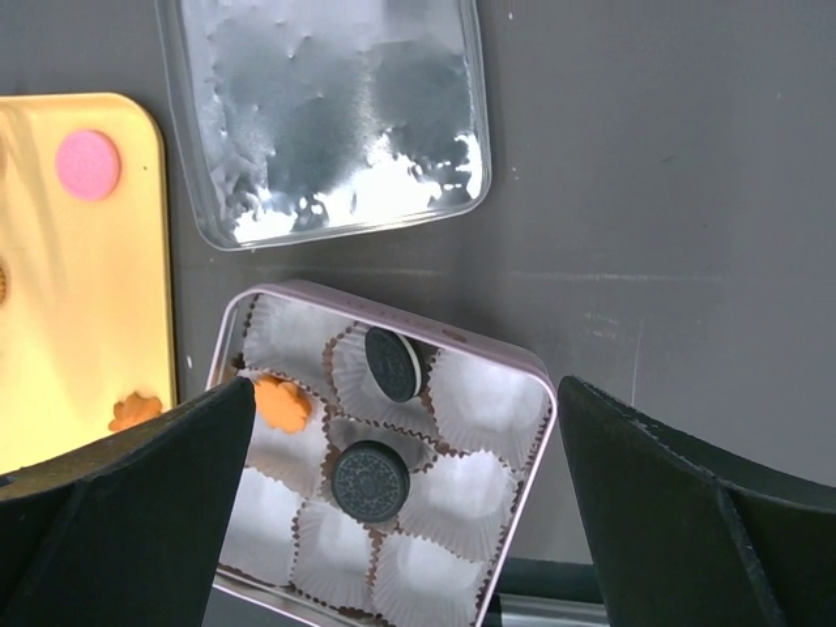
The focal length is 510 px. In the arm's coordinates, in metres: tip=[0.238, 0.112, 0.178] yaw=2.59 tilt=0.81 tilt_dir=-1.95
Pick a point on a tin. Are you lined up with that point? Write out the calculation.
Tin: at (418, 333)
Spot straight below the gripper: (448, 339)
Offset right in the picture ≈ -0.016 m
Offset up in the picture ≈ 0.003 m
Picture right, in the arm's axes = (cos(yaw), sin(yaw)) = (cos(2.59), sin(2.59)) = (-0.852, 0.524)
Picture up, in the arm's axes = (-sin(yaw), cos(yaw)) = (-0.524, -0.852)
Move = offset right · picture right + offset up · picture up = -0.016 · (-0.852, 0.524) + 0.003 · (-0.524, -0.852) = (0.012, -0.011) m
Goal = tip + move = (0.238, 0.112) + (0.012, -0.011) = (0.250, 0.101) m
Distance to move = √(0.012² + (-0.011)²) = 0.016 m
Lined up (within 0.02 m)? 0.016 < 0.02, so yes
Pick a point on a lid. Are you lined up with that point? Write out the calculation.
Lid: at (341, 118)
Spot straight below the gripper: (448, 339)
Offset right in the picture ≈ -0.071 m
Offset up in the picture ≈ 0.127 m
Picture right, in the arm's axes = (cos(yaw), sin(yaw)) = (cos(2.59), sin(2.59)) = (-0.852, 0.524)
Picture up, in the arm's axes = (-sin(yaw), cos(yaw)) = (-0.524, -0.852)
Move = offset right · picture right + offset up · picture up = -0.071 · (-0.852, 0.524) + 0.127 · (-0.524, -0.852) = (-0.006, -0.145) m
Goal = tip + move = (0.238, 0.112) + (-0.006, -0.145) = (0.232, -0.033) m
Distance to move = √((-0.006)² + (-0.145)²) = 0.145 m
Lined up (within 0.02 m)? 0.145 ≥ 0.02, so no
